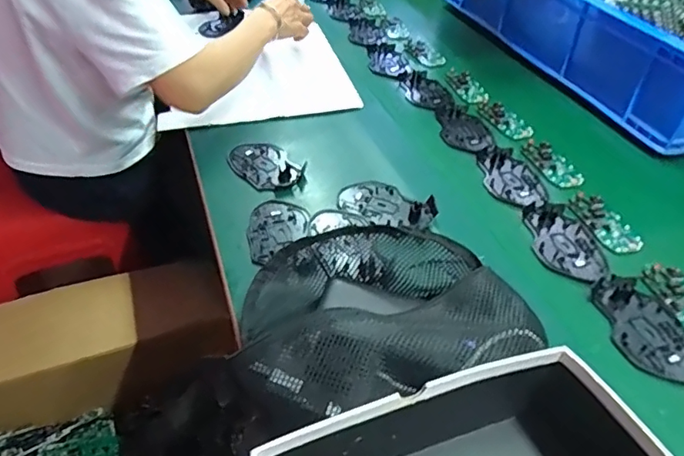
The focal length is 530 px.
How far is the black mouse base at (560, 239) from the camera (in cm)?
60.3
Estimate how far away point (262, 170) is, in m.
0.698
